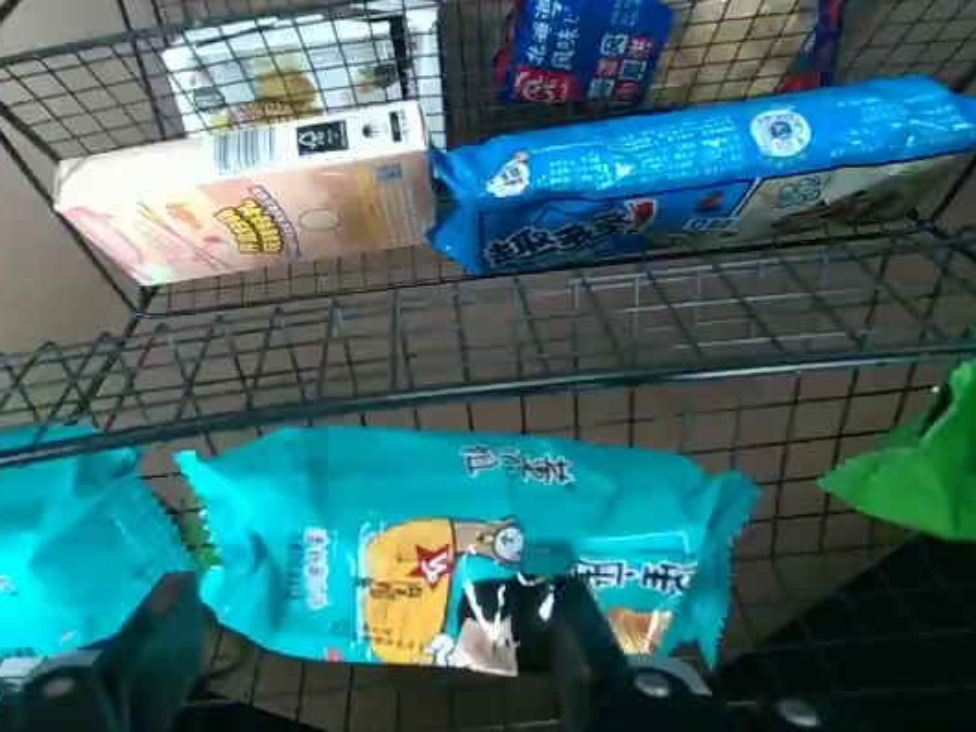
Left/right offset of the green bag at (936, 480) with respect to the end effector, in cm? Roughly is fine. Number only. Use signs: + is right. 11
